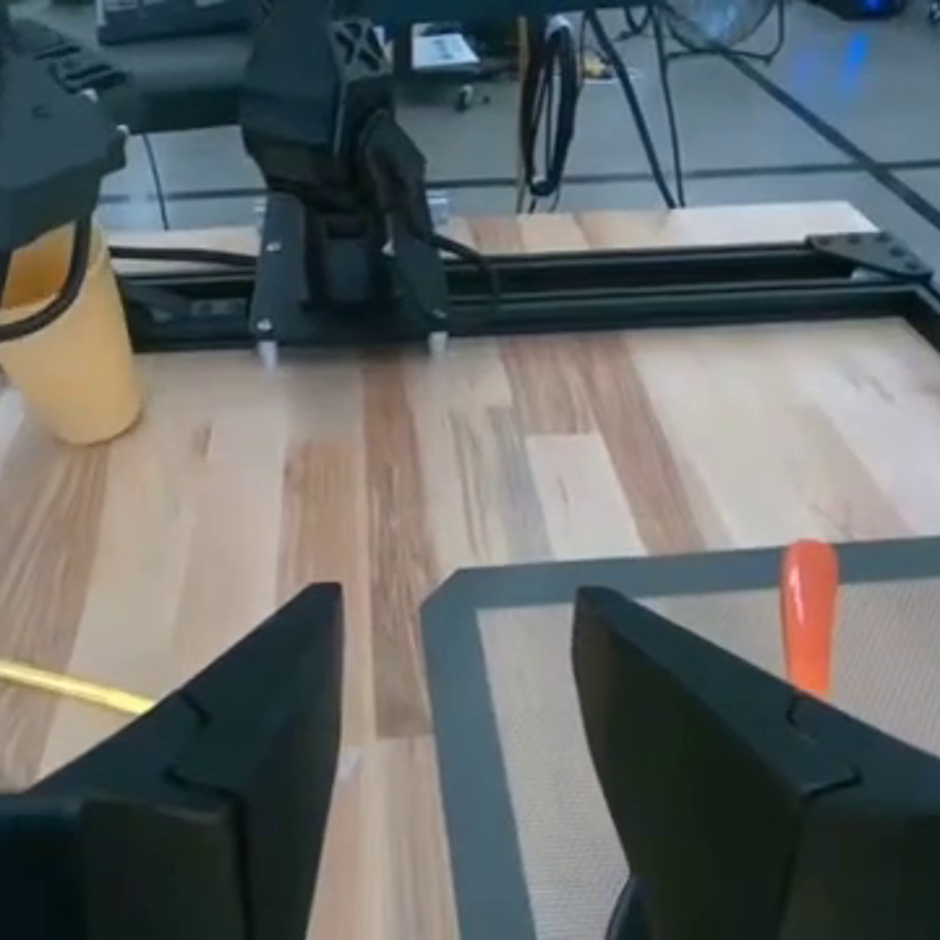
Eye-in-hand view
Input: Should a gripper that must stay clear of the yellow cup located at column 69, row 364 avoid moving left from the orange-tipped utensil located at column 810, row 557, as seen by the camera?
Output: yes
Input: Viewing the camera frame through a mirror by mistake, on which side of the gripper would the yellow cup located at column 69, row 364 seem to be, left or right?
Output: right
Input: If the photo were a map with north at the top, would the yellow cup located at column 69, row 364 be north of the orange-tipped utensil located at column 810, row 557?
Output: yes
Input: Sliding the orange-tipped utensil located at column 810, row 557 straight sideways out of the frame, which way is the shorter trip, left or right?
Output: right
Input: Judging sizes from this photo as if everything were the same distance away, would you underestimate or overestimate the size of the yellow cup located at column 69, row 364 relative to the orange-tipped utensil located at column 810, row 557?
Output: underestimate
